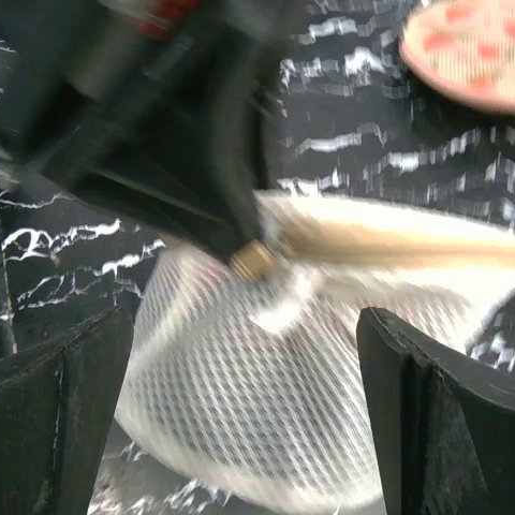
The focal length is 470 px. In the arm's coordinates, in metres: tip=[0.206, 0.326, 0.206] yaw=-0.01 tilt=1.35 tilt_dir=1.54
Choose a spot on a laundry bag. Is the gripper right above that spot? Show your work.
Laundry bag: pixel (240, 407)
Where the gripper would land: (240, 346)
Error right in the picture ≈ 0.000 m
Error up in the picture ≈ -0.021 m
Picture right, in the arm's axes = (cos(yaw), sin(yaw)) = (cos(-0.01), sin(-0.01)) = (1.000, -0.010)
Picture up, in the arm's axes = (-sin(yaw), cos(yaw)) = (0.010, 1.000)
Move = error right × picture right + error up × picture up = 0.000 × (1.000, -0.010) + (-0.021) × (0.010, 1.000) = (0.000, -0.021) m
Target = tip + move = (0.206, 0.326) + (0.000, -0.021) = (0.206, 0.305) m
Distance to move = √(0.000² + (-0.021)²) = 0.021 m
Lined up (within 0.02 m)? 0.021 ≥ 0.02, so no
